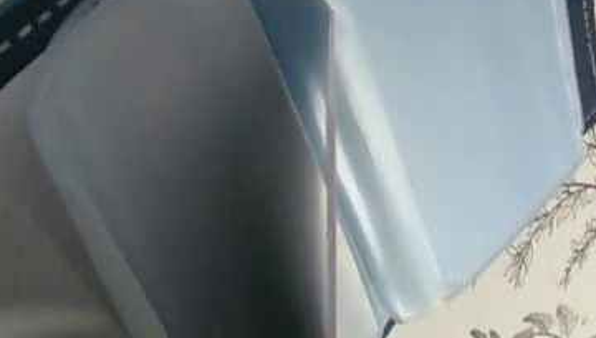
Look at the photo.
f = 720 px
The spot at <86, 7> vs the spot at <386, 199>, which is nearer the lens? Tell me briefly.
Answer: The spot at <86, 7> is closer.
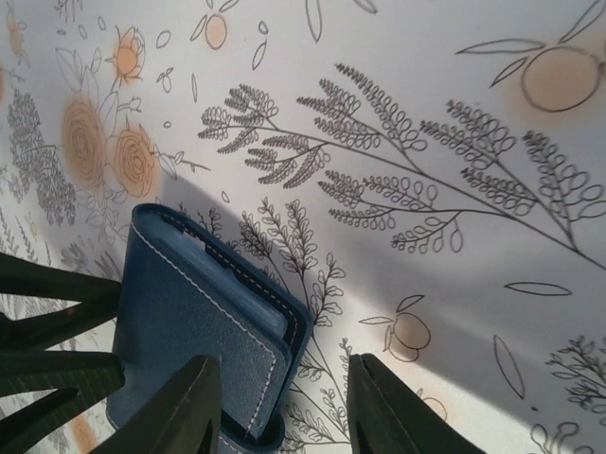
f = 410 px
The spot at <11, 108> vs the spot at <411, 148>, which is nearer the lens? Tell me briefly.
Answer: The spot at <411, 148> is closer.
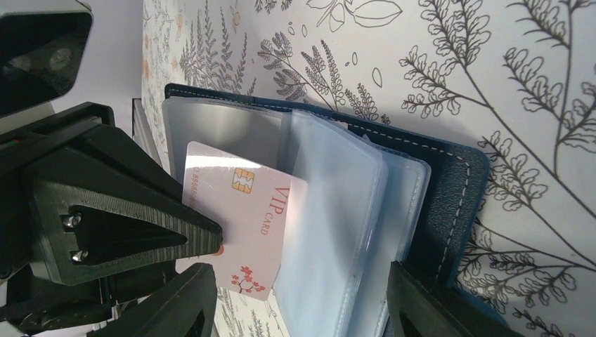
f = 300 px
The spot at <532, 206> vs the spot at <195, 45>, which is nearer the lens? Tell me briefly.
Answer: The spot at <532, 206> is closer.
